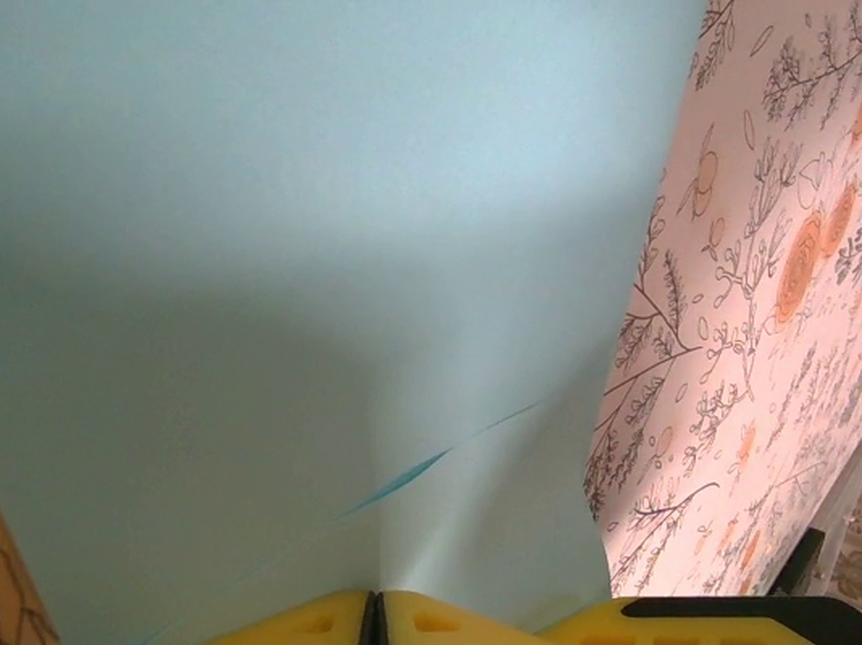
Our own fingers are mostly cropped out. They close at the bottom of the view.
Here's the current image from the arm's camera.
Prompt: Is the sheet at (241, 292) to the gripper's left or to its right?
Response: Left for the sheet at (241, 292).

